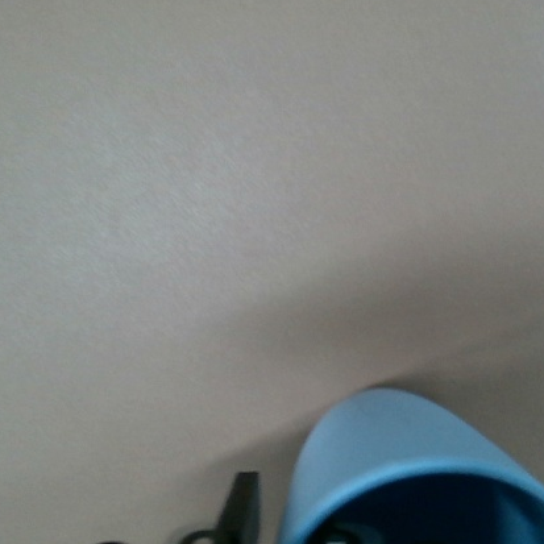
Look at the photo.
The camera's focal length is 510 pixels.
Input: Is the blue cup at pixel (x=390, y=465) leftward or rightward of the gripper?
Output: right
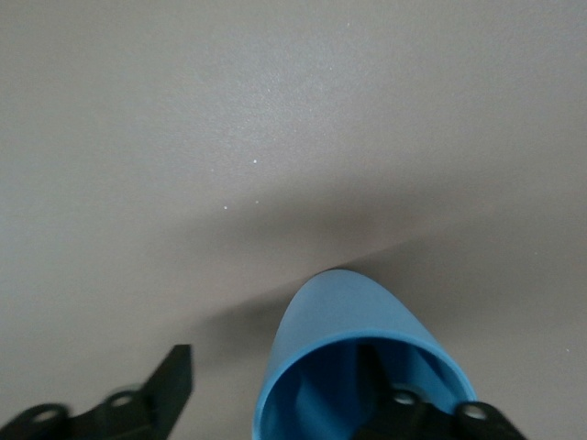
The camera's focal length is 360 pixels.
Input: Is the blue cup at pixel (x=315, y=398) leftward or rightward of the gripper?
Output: right
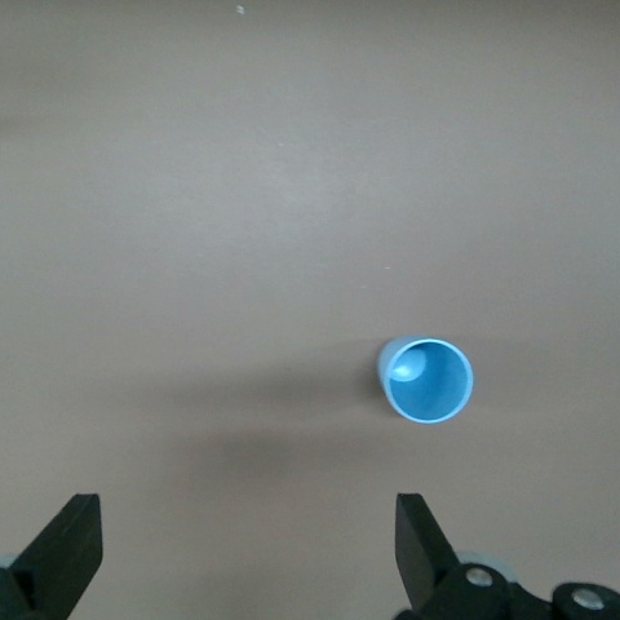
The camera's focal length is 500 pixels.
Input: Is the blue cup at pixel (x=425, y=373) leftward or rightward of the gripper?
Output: right
